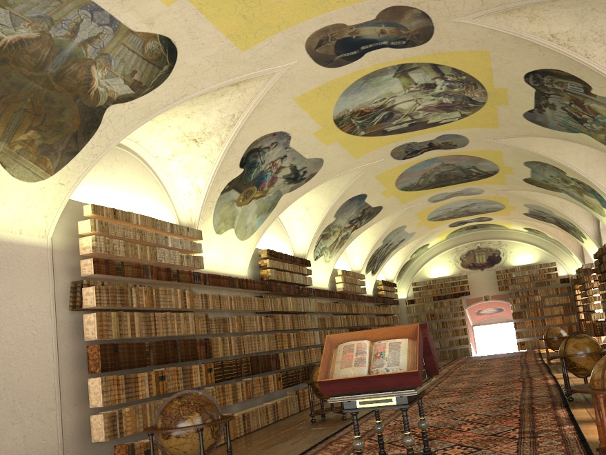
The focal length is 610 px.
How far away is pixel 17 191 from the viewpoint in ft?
32.1

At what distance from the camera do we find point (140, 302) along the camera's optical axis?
463 inches

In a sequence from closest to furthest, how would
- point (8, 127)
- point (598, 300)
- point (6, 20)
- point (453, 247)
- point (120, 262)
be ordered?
point (6, 20)
point (8, 127)
point (120, 262)
point (598, 300)
point (453, 247)

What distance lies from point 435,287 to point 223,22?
29.1 m

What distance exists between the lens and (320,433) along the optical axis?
12704 millimetres

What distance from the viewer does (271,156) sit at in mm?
15527

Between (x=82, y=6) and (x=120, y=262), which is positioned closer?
(x=82, y=6)

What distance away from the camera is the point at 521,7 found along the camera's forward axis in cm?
1044

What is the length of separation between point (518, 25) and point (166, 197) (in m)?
8.47

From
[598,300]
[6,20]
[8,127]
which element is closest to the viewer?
[6,20]

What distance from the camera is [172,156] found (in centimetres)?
1401

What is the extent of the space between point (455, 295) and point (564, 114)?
23018 mm

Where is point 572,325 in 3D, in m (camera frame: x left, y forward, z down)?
(-15.60, 34.74, 5.64)

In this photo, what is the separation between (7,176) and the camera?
9521 millimetres

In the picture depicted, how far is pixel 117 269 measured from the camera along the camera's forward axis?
1130cm

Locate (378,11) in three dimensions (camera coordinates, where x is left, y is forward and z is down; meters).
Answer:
(-1.33, 10.87, -3.80)

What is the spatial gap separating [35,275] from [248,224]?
7.63 meters

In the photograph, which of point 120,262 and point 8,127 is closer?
point 8,127

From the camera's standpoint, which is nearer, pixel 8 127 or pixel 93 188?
pixel 8 127

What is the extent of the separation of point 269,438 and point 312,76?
7.72m

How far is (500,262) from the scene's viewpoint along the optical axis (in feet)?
120

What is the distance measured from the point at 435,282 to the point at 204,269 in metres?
24.0

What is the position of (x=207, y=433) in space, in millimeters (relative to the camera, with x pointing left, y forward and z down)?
(1318, 8422, 2862)
